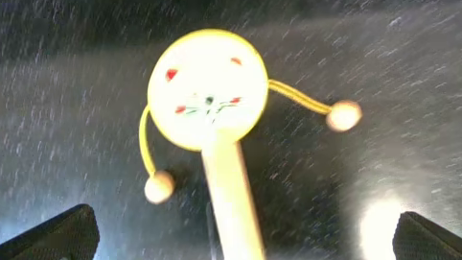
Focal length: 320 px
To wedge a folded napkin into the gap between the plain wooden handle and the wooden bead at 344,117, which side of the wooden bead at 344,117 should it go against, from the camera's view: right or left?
Left
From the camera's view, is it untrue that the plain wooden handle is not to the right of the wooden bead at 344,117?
No
